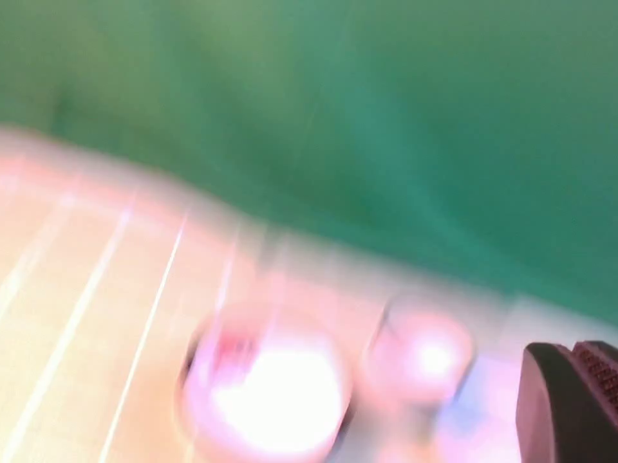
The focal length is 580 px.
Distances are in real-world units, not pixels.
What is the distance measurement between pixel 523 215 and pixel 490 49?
0.176 metres

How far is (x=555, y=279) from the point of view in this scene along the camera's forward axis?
0.622 metres

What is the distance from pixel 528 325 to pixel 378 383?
29.1cm

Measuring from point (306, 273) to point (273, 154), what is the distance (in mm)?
121

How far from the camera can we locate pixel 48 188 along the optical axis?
0.538 m

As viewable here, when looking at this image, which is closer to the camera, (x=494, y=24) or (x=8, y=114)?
(x=494, y=24)

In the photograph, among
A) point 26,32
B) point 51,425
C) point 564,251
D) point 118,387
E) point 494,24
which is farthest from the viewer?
point 564,251

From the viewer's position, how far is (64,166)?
0.565 meters

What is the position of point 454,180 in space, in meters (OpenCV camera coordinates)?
(0.142, -0.050, 0.558)

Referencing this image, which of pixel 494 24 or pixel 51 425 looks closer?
pixel 51 425

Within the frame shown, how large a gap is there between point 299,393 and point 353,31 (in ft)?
0.973

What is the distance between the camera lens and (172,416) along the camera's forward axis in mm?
389

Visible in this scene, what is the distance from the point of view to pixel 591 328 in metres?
0.658

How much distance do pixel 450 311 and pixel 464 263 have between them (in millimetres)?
54

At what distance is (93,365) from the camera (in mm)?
400

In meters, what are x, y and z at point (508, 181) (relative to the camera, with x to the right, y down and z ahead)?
(0.193, -0.049, 0.554)

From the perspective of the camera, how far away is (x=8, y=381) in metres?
0.368

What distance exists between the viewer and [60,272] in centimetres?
46.0

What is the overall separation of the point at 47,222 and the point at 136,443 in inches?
8.82

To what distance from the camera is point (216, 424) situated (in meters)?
0.377

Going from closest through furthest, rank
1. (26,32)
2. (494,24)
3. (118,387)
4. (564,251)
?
(118,387) → (494,24) → (26,32) → (564,251)

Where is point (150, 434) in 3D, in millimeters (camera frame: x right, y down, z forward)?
(-99, 128, 373)

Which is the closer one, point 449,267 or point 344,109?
point 344,109
